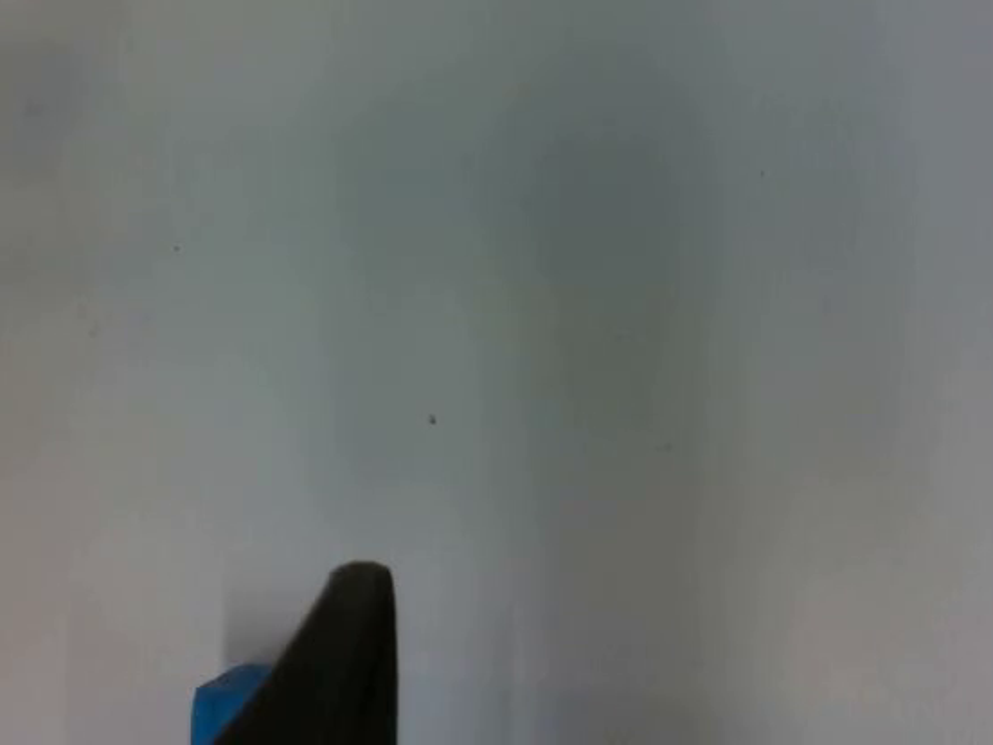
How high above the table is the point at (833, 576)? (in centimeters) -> 0.0cm
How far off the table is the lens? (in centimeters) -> 34.7cm
